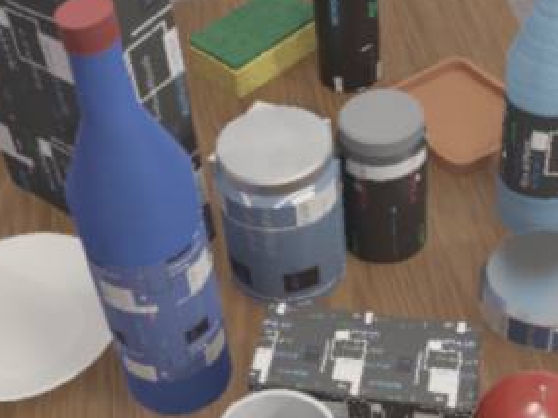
estimated depth of the sponge at (255, 41) (inches) = 37
camera depth of the spot at (463, 372) (inches) = 24
estimated depth of the bottle at (140, 226) (inches) = 23
which farther the spot at (415, 409) or the spot at (350, 22) = spot at (350, 22)
the spot at (434, 380) distance from lens (inches) = 24
the spot at (362, 100) distance from viewpoint (inches) = 29
lens-to-spot at (420, 82) distance (inches) = 36
